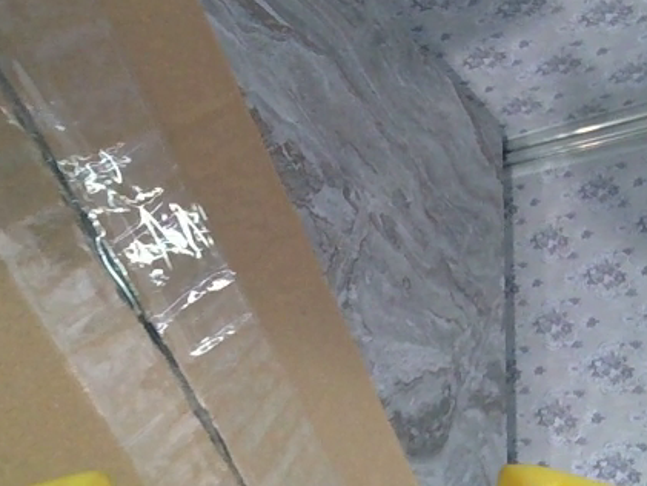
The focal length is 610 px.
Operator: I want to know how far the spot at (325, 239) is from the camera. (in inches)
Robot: Approximately 18.4 inches.
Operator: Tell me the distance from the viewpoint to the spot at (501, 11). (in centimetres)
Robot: Close to 64.0 centimetres.
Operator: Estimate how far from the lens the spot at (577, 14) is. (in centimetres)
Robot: The camera is 63.8 centimetres from the spot at (577, 14).
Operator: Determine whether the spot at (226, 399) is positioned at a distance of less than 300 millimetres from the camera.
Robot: yes
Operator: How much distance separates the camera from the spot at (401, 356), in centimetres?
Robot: Somewhere near 53.2 centimetres.
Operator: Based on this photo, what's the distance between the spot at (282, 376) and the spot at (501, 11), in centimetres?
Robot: About 58.6 centimetres, straight-line.
